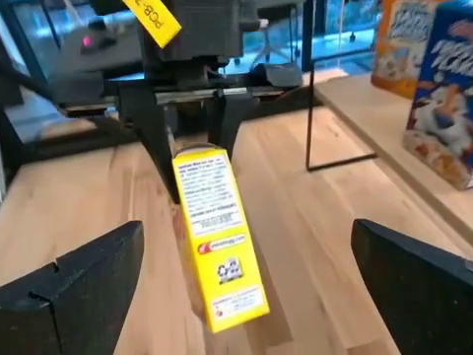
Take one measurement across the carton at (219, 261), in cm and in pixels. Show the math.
Physical size ≈ 12.3 cm
Opposite edges: (190, 148), (235, 324)
Size in the image = √((235 - 190)² + (324 - 148)²) = 182 px
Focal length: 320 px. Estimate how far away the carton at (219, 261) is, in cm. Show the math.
Distance from the camera = focal length × physical size / size in the image = 320 × 12.3 / 182 = 21.6 cm
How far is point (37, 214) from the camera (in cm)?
51.7
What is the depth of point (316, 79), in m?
0.78
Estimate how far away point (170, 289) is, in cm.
37.7
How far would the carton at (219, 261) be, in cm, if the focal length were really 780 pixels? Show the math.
Distance from the camera = focal length × physical size / size in the image = 780 × 12.3 / 182 = 52.7 cm
